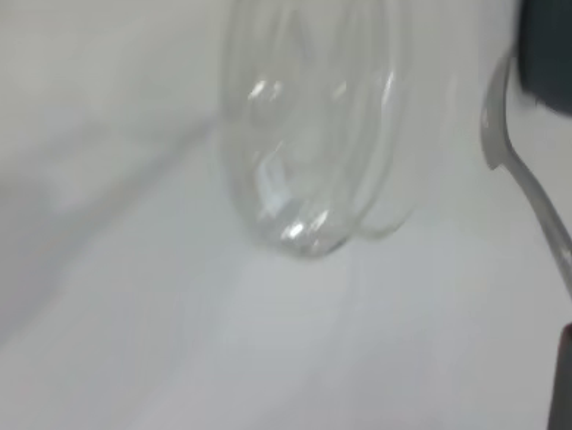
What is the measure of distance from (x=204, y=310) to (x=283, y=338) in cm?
4.6

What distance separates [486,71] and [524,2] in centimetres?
5.3

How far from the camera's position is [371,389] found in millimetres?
333

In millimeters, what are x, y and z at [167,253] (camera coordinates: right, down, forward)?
(-27, 9, 209)

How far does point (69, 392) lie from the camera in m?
0.190

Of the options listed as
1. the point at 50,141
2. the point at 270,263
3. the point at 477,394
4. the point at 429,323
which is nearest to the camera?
the point at 50,141

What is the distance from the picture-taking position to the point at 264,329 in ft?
0.839

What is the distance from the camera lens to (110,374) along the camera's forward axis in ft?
0.657

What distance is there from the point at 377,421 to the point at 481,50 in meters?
0.159

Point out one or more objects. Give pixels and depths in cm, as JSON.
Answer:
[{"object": "spoon", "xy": [536, 197], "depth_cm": 49.7}, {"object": "lid", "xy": [314, 103], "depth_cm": 25.7}]

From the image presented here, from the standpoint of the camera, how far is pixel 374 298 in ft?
1.053

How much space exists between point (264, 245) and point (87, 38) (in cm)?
9.1

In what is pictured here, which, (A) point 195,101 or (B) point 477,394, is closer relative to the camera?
(A) point 195,101

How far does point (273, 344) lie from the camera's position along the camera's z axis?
26.2 centimetres

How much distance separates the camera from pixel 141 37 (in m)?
0.187

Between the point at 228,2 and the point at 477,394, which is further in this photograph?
the point at 477,394

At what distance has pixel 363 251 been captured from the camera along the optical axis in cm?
30.5

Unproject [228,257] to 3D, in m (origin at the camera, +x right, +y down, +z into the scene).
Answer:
(-0.015, 0.011, 0.232)
